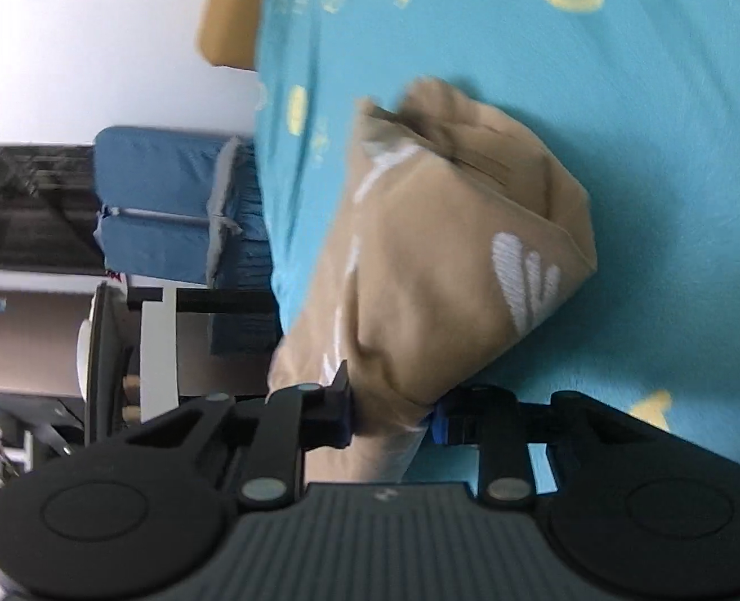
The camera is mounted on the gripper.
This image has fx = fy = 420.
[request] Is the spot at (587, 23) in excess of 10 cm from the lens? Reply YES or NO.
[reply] YES.
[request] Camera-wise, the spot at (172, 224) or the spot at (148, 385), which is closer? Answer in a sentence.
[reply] The spot at (148, 385) sits closer.
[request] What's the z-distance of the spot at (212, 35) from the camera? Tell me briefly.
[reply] 93 cm.
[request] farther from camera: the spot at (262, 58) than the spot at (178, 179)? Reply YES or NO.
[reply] NO.
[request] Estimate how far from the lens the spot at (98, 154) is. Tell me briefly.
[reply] About 121 cm.
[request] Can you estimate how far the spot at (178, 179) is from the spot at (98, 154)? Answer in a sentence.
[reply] It's about 33 cm.
